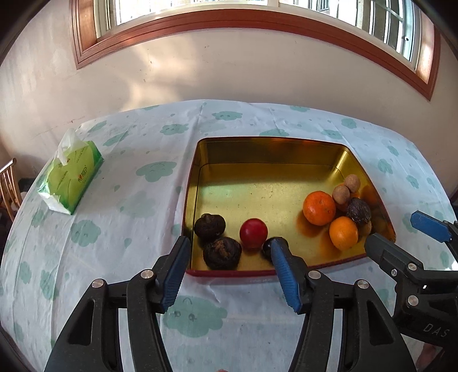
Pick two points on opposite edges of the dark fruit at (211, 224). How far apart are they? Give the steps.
Real span ≈ 3.3 cm
Opposite edges: (197, 235), (223, 217)
Span in the image = √((223 - 197)² + (235 - 217)²) = 32 px
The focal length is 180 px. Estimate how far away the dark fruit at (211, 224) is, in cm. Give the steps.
Depth = focal length × real span / span in the image = 180 × 3.3 / 32 = 18.6 cm
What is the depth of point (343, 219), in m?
0.172
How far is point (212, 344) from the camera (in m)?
0.121
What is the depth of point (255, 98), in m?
0.523
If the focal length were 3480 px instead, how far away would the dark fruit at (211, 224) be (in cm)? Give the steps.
Depth = focal length × real span / span in the image = 3480 × 3.3 / 32 = 358.9 cm
